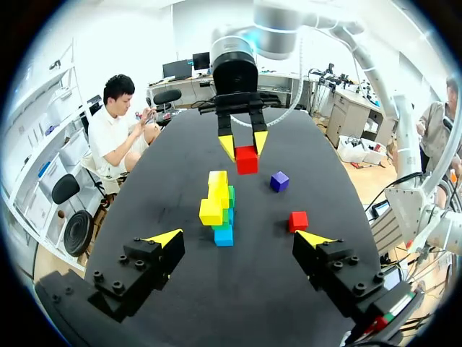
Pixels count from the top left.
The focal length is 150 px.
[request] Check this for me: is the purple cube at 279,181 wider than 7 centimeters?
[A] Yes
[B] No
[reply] B
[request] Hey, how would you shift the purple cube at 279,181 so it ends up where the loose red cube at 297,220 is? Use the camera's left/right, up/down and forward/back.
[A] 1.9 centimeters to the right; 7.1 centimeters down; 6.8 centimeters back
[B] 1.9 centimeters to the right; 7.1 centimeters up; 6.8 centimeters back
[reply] A
